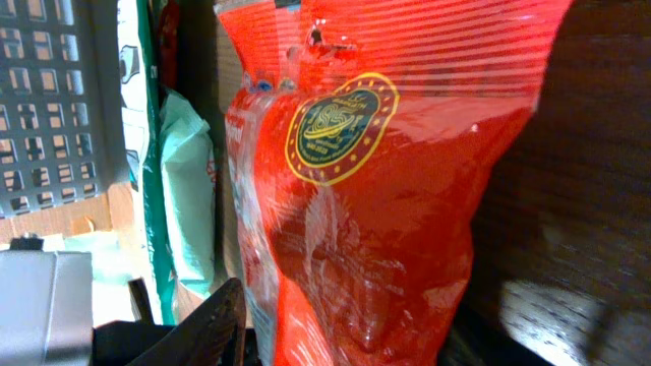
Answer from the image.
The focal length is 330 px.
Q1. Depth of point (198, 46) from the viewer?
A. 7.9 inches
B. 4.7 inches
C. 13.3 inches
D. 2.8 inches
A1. A. 7.9 inches

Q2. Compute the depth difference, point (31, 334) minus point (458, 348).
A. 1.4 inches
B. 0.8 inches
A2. B. 0.8 inches

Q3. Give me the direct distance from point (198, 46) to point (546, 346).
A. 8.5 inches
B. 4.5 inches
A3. A. 8.5 inches

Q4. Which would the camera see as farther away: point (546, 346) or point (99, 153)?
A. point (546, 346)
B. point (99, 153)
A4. B. point (99, 153)

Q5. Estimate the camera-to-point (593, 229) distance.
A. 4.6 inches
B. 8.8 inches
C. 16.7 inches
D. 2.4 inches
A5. D. 2.4 inches

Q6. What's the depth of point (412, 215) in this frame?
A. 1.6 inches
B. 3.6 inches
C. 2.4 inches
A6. C. 2.4 inches

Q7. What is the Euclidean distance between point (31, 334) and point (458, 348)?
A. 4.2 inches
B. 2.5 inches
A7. A. 4.2 inches

